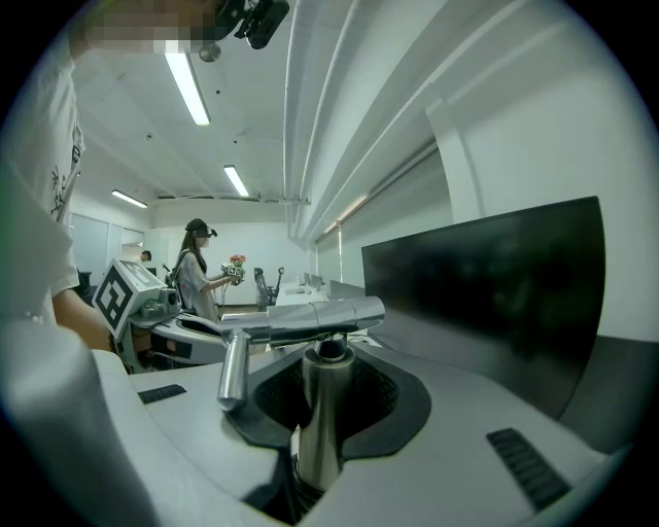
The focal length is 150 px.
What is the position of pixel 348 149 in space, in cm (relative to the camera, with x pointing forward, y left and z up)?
(100.9, -13.3, 84.2)

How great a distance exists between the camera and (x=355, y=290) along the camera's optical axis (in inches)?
40.41

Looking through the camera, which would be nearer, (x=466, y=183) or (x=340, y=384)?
(x=340, y=384)

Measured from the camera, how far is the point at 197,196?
3.39 metres

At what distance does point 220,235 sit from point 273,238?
1457 mm

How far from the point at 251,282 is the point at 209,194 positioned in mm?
2734

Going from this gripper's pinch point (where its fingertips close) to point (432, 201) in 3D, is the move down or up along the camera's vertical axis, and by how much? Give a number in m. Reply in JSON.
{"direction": "up", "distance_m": 0.378}

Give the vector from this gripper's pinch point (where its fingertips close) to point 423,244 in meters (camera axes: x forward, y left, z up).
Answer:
(0.215, -0.218, 0.094)

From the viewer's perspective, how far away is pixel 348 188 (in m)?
1.37

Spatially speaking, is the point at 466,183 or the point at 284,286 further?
the point at 284,286

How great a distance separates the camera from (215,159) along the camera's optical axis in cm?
235.2

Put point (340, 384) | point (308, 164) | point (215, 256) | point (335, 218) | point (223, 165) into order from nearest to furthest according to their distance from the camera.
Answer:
point (340, 384)
point (308, 164)
point (335, 218)
point (223, 165)
point (215, 256)

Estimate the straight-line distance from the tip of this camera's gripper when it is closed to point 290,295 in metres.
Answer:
2.03

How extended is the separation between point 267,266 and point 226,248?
48.16 inches

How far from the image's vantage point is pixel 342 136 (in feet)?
3.37

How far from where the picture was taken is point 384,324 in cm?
48.3

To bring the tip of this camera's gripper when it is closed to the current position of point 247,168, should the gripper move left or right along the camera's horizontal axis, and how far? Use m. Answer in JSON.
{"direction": "left", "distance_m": 1.739}

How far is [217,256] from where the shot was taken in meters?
3.57

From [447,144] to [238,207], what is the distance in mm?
4715

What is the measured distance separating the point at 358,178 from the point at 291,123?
654 millimetres

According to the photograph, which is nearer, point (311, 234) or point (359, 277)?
point (359, 277)

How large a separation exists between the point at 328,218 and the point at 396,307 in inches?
78.48

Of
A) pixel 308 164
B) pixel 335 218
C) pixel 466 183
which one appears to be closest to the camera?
pixel 466 183

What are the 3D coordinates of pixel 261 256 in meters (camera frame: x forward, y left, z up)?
(3.880, 1.828, 0.147)

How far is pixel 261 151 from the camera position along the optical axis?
2314mm

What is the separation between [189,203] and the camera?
3.45 meters

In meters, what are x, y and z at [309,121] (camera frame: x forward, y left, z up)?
(1.697, 0.291, 1.931)
